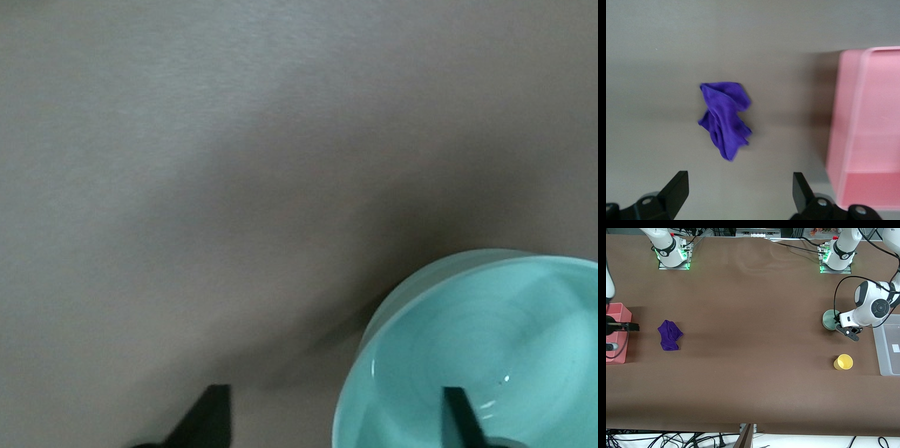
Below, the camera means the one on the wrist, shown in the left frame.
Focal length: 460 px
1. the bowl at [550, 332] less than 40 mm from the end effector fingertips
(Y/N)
N.
